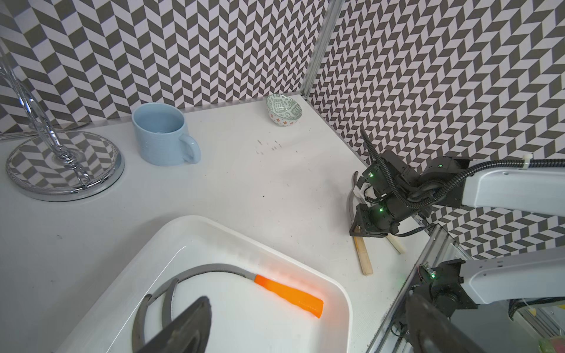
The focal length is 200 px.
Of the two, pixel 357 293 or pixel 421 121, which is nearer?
pixel 357 293

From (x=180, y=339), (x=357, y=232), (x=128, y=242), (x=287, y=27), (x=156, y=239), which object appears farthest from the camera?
(x=287, y=27)

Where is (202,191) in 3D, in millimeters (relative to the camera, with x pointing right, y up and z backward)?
(-211, -8, -438)

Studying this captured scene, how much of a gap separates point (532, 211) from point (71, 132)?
772mm

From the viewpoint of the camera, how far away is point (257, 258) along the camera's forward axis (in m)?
0.39

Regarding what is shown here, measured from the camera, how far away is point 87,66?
1.262 feet

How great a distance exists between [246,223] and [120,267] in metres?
0.22

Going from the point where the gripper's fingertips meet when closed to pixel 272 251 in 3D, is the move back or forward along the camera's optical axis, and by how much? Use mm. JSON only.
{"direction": "forward", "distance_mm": 266}

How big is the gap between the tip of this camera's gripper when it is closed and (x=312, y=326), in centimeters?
34.4

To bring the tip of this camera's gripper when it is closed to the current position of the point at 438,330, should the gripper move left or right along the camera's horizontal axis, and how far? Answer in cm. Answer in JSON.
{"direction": "right", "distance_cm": 4.8}

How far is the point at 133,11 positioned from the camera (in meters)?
0.38

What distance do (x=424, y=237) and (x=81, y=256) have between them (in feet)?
2.61

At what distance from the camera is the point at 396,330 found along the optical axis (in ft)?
1.42

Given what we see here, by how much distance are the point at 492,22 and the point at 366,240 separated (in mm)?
556

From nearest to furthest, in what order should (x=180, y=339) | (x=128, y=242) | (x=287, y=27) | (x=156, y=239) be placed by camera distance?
1. (x=180, y=339)
2. (x=156, y=239)
3. (x=128, y=242)
4. (x=287, y=27)

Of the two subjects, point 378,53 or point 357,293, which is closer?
point 357,293

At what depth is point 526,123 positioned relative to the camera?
477 millimetres

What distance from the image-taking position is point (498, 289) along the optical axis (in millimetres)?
323

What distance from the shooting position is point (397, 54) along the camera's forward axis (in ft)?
1.94

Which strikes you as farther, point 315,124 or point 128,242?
point 315,124

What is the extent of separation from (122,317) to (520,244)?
0.93 m

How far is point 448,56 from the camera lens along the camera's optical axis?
1.714 feet

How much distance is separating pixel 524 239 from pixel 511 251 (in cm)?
4.9

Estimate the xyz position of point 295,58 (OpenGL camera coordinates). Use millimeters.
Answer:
(-10, 439, -718)

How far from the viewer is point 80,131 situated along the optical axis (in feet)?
1.26

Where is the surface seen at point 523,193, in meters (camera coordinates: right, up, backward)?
(0.310, -0.006, -0.272)

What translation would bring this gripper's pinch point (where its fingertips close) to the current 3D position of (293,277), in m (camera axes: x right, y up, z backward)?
(-0.009, -0.114, -0.294)
